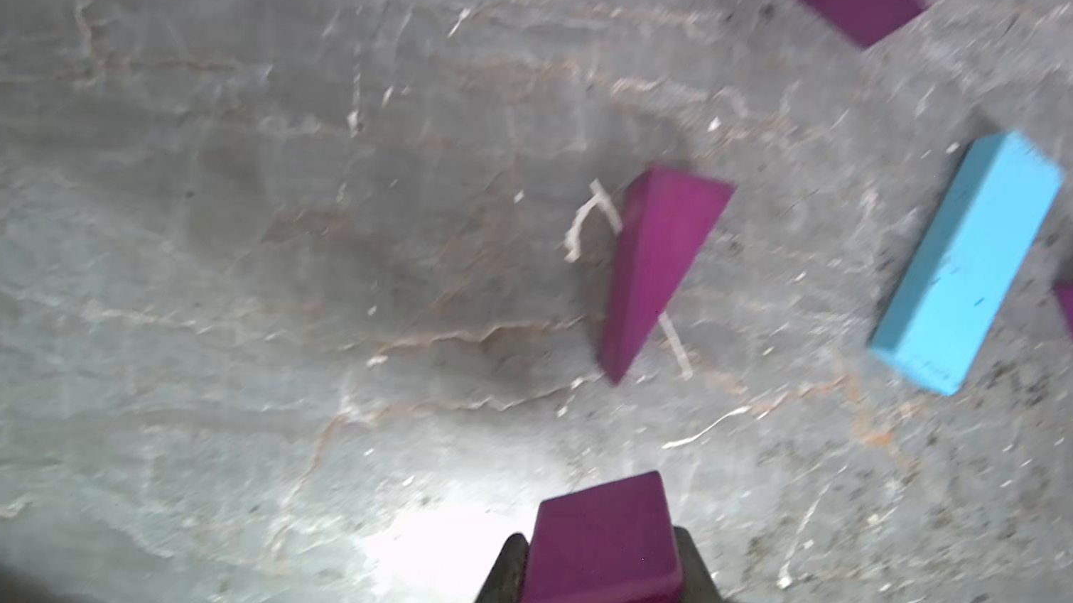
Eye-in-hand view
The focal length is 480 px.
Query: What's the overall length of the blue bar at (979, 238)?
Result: roughly 89 millimeters
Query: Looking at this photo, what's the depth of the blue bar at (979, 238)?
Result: roughly 165 millimeters
